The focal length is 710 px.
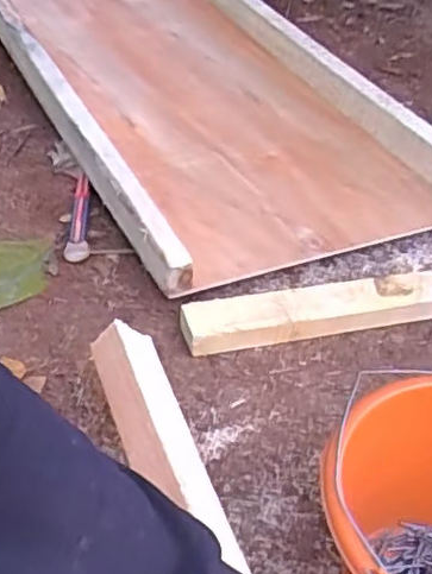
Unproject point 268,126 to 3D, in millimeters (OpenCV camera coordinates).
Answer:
(83, -260, 1180)

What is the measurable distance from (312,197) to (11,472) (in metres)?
0.787

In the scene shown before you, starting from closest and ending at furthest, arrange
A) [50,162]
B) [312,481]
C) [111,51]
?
[312,481] → [50,162] → [111,51]

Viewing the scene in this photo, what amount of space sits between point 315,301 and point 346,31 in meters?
0.958

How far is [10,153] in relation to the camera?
1.176 metres

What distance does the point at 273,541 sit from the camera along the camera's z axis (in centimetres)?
67.3

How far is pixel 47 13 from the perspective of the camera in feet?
4.562

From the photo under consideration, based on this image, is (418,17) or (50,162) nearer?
(50,162)

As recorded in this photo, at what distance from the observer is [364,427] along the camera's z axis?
678 mm

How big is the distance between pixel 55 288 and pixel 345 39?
1.013 meters

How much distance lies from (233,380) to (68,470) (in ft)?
1.594

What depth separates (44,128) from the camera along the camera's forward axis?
1.156 m

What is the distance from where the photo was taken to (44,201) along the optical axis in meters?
1.035

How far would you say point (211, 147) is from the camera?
1.111m

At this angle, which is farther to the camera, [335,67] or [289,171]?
[335,67]

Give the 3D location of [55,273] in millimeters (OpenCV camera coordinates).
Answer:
(-213, -17, 931)

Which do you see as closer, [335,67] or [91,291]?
[91,291]

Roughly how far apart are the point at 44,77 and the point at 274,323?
2.018ft

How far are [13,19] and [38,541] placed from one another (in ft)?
3.809

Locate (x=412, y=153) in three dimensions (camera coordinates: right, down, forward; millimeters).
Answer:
(294, -200, 1113)

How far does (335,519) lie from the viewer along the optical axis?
1.695ft

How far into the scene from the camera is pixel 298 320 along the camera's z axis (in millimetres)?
857

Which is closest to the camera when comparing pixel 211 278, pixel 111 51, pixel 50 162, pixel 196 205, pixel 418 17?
pixel 211 278
